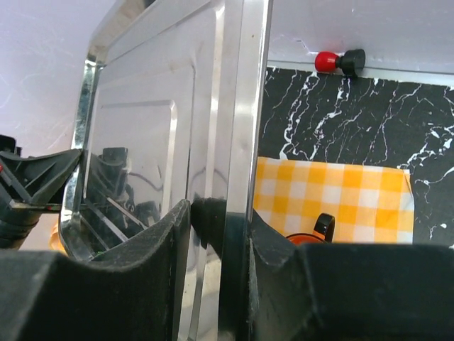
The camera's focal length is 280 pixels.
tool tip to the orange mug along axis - 74 millimeters
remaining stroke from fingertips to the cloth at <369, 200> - 126 millimeters
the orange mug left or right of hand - right
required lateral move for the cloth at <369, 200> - right
